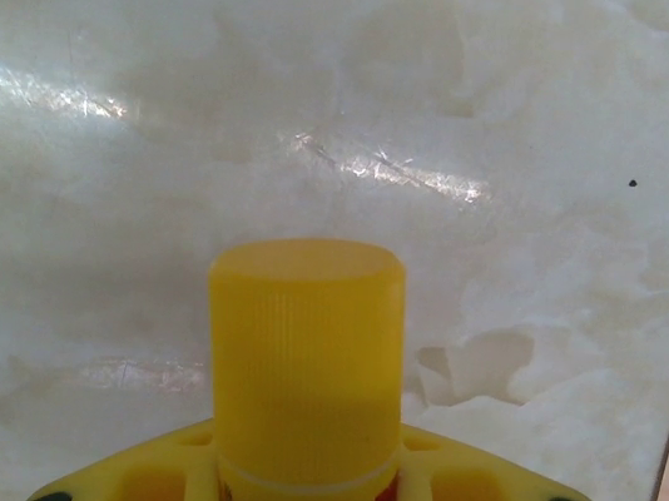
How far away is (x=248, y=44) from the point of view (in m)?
0.105

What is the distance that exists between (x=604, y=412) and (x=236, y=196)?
0.148m

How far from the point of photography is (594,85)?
133 mm

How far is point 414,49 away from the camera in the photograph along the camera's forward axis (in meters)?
0.116

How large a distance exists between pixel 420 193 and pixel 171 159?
62 millimetres

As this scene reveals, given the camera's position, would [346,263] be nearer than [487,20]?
Yes

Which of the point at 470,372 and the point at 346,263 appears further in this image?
the point at 470,372

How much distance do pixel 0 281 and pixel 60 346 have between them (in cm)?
2.0

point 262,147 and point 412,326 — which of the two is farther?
point 412,326

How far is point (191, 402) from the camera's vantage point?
12.7 cm

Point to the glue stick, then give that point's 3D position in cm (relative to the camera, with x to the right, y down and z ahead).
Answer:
[306, 362], at (-0.3, 1.2, 5.4)

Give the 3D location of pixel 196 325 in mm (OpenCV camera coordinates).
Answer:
(-35, 19, 121)

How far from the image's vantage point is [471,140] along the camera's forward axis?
0.418 feet

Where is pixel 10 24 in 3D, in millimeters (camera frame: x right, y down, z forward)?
(-63, -44, 92)

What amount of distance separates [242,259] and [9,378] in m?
0.087

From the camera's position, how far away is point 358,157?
120mm

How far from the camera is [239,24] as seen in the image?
104 mm

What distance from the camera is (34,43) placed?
0.308 feet
